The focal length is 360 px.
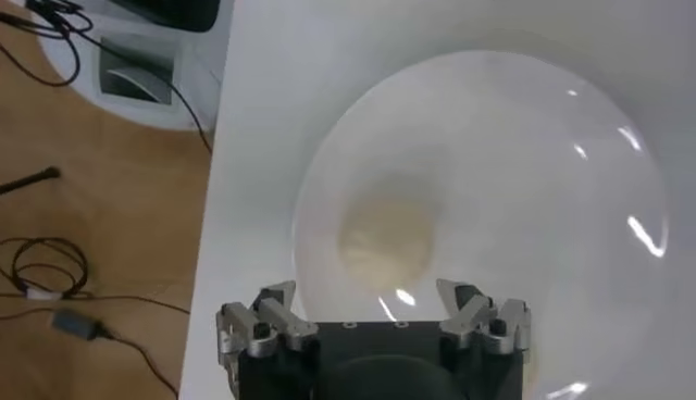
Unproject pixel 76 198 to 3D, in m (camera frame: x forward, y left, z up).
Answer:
(1.098, 0.849, 0.026)

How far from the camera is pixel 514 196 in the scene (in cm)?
31.2

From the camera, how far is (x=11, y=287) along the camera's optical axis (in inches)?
43.98

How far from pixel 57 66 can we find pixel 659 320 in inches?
46.13

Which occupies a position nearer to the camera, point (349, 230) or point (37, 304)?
point (349, 230)

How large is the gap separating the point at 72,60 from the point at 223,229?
801mm

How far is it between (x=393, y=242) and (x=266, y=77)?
0.180 metres

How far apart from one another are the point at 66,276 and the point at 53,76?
61.1 cm

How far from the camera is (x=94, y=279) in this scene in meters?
1.120

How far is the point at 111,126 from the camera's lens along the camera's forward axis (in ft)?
3.534

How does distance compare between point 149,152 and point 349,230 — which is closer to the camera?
point 349,230

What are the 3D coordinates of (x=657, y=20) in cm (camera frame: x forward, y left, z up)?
(30.3, -26.1, 15.9)

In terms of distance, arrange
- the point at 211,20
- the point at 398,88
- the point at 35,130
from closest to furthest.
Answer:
the point at 398,88
the point at 211,20
the point at 35,130

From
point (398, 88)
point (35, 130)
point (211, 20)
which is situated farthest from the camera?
point (35, 130)

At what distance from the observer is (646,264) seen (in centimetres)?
31.7

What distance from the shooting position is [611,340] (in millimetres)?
325

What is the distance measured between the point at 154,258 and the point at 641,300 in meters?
1.183

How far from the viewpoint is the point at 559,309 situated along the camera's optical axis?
322 millimetres

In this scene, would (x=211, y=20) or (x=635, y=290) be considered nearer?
(x=635, y=290)

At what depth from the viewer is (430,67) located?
29.5 centimetres

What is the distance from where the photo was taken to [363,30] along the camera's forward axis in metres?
0.305

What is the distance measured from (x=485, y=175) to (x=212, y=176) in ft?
0.785

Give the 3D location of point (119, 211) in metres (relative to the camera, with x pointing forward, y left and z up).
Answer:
(1.101, 0.718, -0.015)
